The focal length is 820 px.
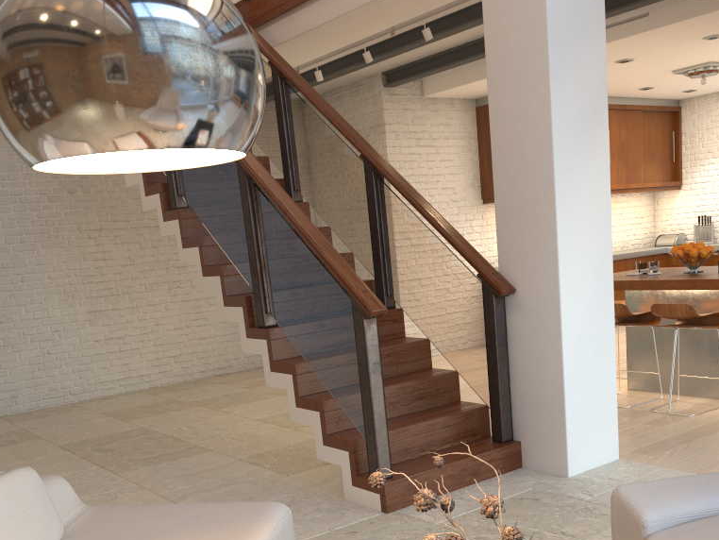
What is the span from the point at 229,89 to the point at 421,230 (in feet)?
13.7

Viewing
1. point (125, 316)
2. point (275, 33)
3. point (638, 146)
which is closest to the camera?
point (275, 33)

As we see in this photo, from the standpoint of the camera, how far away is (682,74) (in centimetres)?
911

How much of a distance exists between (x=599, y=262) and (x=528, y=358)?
0.64m

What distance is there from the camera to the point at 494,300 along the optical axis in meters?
4.60

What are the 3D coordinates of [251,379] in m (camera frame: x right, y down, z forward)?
(-1.18, 1.19, 8.98)

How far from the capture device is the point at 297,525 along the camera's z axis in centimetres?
403

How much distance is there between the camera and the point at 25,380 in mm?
8352

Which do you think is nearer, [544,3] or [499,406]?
[544,3]

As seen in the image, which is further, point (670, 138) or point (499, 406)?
point (670, 138)

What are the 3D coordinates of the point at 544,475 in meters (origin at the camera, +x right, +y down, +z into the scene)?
(1.04, 1.13, 4.44)

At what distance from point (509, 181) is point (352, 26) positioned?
7.66 ft

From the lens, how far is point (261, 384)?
338 inches

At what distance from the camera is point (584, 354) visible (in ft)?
14.5

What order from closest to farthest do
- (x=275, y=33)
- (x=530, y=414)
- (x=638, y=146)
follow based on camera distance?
(x=530, y=414), (x=275, y=33), (x=638, y=146)

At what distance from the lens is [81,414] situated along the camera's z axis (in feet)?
25.7

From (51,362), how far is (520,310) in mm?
5670

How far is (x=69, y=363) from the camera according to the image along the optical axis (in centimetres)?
861

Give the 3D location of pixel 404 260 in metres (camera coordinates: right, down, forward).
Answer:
(0.28, -0.06, 5.28)

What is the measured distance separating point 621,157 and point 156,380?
20.8 ft

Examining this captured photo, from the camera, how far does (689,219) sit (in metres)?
11.3

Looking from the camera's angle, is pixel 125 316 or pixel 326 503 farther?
pixel 125 316

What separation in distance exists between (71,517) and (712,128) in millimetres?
10270
